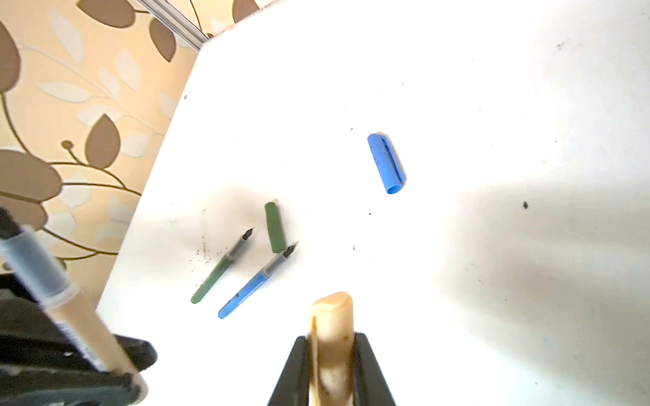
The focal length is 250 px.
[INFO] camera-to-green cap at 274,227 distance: 27.1 centimeters
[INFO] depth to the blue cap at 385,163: 21.3 centimeters
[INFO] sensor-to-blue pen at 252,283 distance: 26.4 centimeters
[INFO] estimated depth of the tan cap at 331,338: 8.2 centimeters
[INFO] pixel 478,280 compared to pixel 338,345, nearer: pixel 338,345
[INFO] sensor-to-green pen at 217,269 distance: 30.8 centimeters
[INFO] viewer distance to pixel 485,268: 15.9 centimeters
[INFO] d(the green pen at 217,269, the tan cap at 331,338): 26.4 centimeters
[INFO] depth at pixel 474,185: 17.7 centimeters
